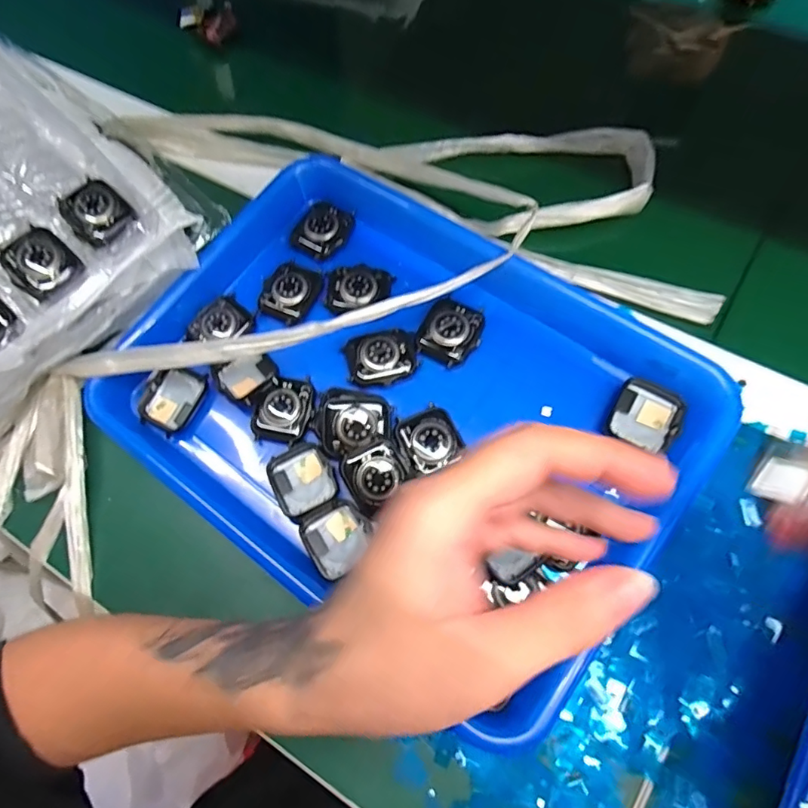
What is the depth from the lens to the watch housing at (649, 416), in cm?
31.0
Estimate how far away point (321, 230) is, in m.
0.376
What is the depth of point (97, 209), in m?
0.325
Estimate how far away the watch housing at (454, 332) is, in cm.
34.2
